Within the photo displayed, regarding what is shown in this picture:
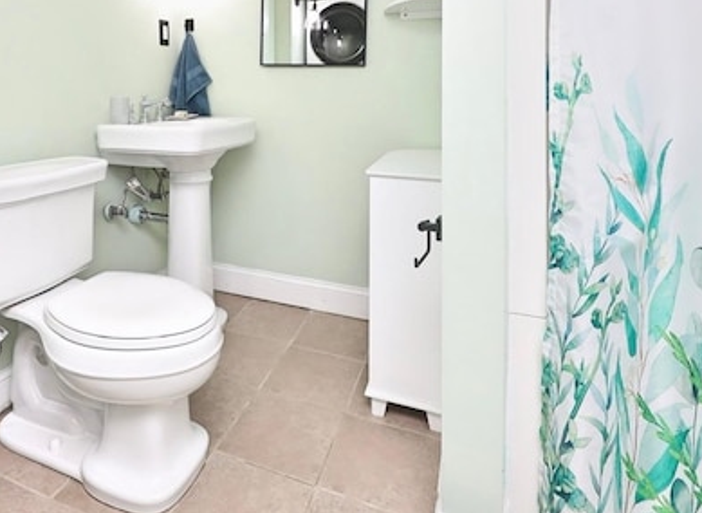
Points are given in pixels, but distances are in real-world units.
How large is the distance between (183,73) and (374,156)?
104 centimetres

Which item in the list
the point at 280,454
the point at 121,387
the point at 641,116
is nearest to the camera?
the point at 641,116

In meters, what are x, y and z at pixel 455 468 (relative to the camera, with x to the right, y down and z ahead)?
(0.24, 0.46, 1.10)

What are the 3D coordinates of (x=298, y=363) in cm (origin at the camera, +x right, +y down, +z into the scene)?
(-20, 41, 197)

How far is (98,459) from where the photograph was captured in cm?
140

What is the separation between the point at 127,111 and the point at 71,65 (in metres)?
0.26

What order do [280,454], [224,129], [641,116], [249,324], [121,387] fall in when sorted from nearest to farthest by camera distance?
1. [641,116]
2. [121,387]
3. [280,454]
4. [224,129]
5. [249,324]

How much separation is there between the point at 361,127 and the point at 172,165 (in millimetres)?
832

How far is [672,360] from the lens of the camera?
87 cm

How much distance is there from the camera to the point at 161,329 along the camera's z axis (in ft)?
4.06

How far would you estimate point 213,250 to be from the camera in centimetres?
262

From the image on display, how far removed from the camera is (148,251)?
2344 mm

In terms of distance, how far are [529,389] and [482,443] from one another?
0.51 feet

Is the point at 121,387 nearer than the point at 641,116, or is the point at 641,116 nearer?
the point at 641,116

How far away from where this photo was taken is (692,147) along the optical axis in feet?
2.55

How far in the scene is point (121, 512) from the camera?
1.34 meters

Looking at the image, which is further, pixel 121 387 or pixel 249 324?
pixel 249 324

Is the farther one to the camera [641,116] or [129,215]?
[129,215]

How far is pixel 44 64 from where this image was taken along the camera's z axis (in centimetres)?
168

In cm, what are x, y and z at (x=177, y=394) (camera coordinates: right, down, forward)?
(-43, 34, 128)

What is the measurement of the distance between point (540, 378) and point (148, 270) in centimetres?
193

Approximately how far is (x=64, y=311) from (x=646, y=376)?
1.41 m

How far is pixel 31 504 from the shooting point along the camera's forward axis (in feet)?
4.48
